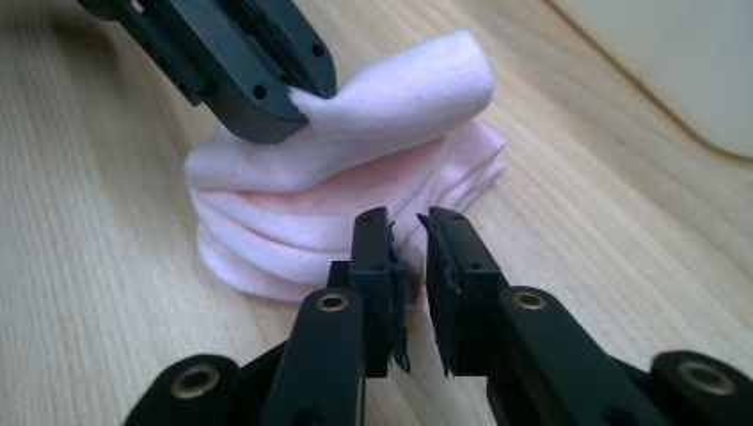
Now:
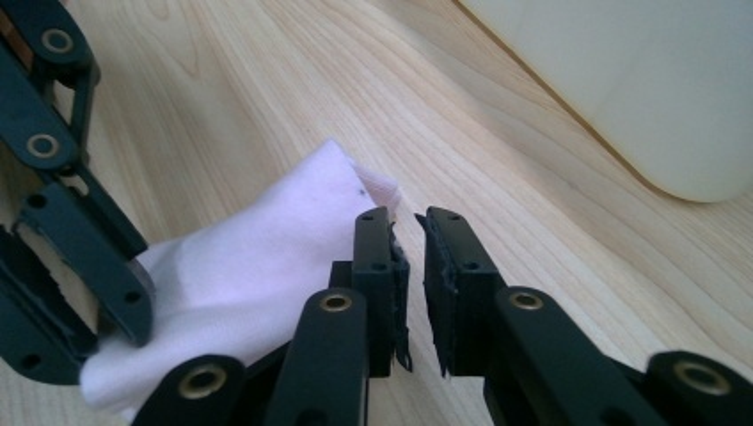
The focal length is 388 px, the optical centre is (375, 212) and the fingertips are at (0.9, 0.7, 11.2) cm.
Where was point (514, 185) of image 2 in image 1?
[559, 140]
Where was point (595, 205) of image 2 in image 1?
[644, 160]
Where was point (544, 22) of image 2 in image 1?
out of view
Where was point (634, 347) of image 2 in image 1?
[685, 299]
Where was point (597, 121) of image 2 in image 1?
[647, 75]
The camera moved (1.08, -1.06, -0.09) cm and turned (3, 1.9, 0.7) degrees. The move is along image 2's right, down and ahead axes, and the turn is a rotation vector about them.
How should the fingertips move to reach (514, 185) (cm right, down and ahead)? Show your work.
In image 1: (559, 140)
Lens distortion: small
With the camera's turn undone = (559, 140) rotated by (-3, -1.9, -0.7) degrees = (541, 160)
Disparity in x = 541 - 514 = 27 px
Pixels from centre = 541 - 375 = 166 px
Depth = (focal length * move right - pixels from centre * move ahead) / disparity = (388 * 1.08 - 166 * (-0.09)) / 27 = (419.04 - (-14.94)) / 27 = 433.98 / 27 = 16.1 cm
Right of the camera = (x - centre x) * depth / focal length = (514 - 375) * 16.1 / 388 = 5.8 cm
Down from the camera = (y - centre y) * depth / focal length = (185 - 212) * 16.1 / 388 = -1.1 cm
From the fingertips = (right, down, depth) - fingertips = (5.8, -1.1, 16.1) - (0.9, 0.7, 11.2) = (4.9, -1.8, 4.9) cm
Between the fingers? no
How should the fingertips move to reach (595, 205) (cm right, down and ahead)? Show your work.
In image 1: (644, 160)
Lens distortion: small
With the camera's turn undone = (644, 160) rotated by (-3, -1.9, -0.7) degrees = (623, 178)
Disparity in x = 623 - 595 = 28 px
Pixels from centre = 623 - 375 = 248 px
Depth = (focal length * move right - pixels from centre * move ahead) / disparity = (388 * 1.08 - 248 * (-0.09)) / 28 = (419.04 - (-22.32)) / 28 = 441.36 / 28 = 15.8 cm
Right of the camera = (x - centre x) * depth / focal length = (595 - 375) * 15.8 / 388 = 9.0 cm
Down from the camera = (y - centre y) * depth / focal length = (205 - 212) * 15.8 / 388 = -0.3 cm
From the fingertips = (right, down, depth) - fingertips = (9.0, -0.3, 15.8) - (0.9, 0.7, 11.2) = (8.1, -1.0, 4.6) cm
Between the fingers? no
